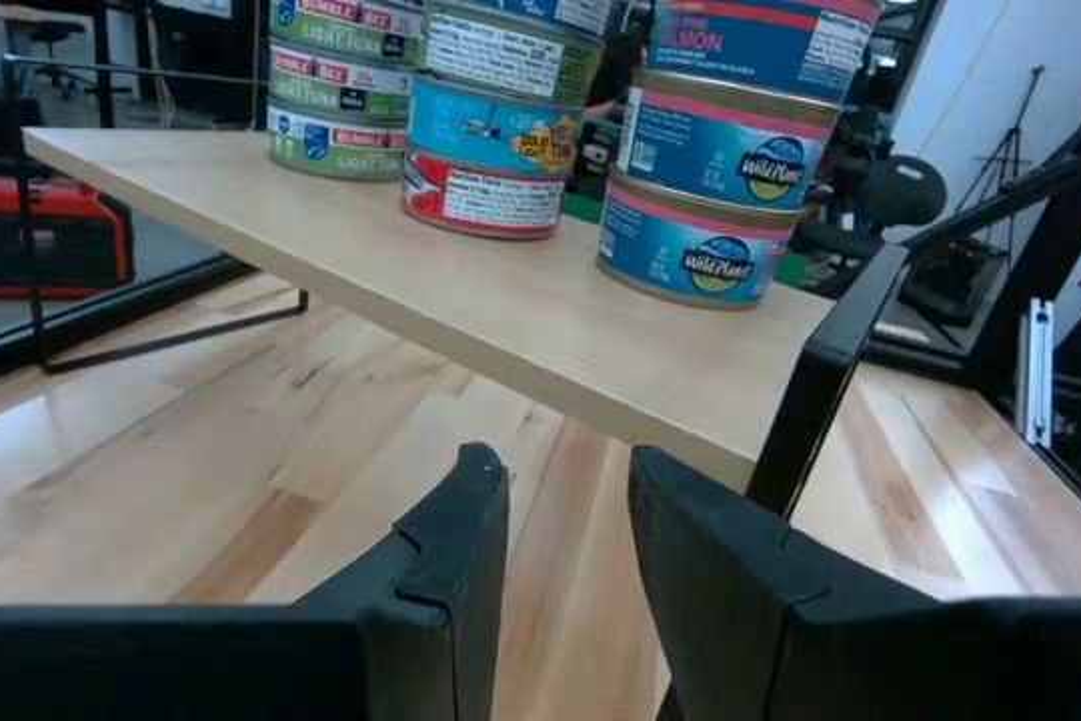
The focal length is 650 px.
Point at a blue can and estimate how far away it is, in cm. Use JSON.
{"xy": [493, 131], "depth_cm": 23.7}
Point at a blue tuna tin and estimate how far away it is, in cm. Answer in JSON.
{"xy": [689, 249], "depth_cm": 22.1}
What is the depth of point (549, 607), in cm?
26.3
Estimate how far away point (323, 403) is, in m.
0.368
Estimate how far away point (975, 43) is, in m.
2.595
